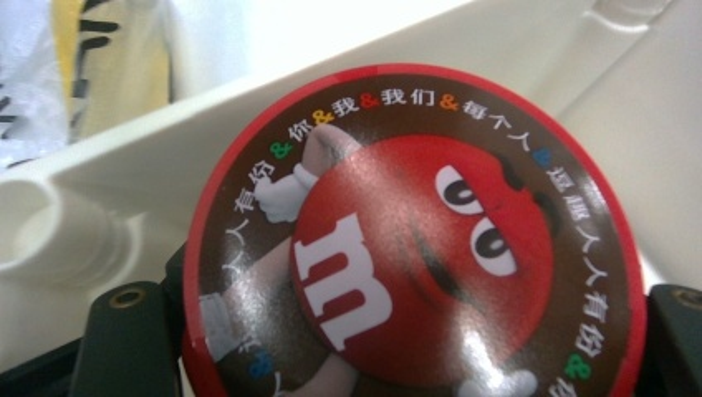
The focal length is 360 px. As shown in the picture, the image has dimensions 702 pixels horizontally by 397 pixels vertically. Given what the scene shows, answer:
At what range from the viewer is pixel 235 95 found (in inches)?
2.84

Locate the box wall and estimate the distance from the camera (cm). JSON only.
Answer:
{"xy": [166, 141], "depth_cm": 7.2}

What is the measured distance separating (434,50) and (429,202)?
47 mm

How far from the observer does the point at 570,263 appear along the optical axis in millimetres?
64

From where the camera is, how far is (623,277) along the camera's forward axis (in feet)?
0.209

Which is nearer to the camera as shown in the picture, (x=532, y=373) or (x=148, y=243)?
(x=532, y=373)

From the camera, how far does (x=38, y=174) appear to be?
65mm

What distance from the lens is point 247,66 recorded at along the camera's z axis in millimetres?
174

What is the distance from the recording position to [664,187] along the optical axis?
13.1 centimetres

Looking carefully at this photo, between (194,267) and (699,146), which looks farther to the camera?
(699,146)

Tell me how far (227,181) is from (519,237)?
0.179 feet

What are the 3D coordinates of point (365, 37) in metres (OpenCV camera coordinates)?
(0.003, -0.035, 0.079)

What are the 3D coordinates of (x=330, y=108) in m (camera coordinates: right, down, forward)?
(-0.004, -0.018, 0.071)

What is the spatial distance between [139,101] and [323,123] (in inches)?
3.34

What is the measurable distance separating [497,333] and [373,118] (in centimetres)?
4.5

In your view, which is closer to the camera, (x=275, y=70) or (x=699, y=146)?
(x=275, y=70)

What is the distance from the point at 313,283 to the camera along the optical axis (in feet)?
0.203

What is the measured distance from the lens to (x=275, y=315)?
6.1 cm
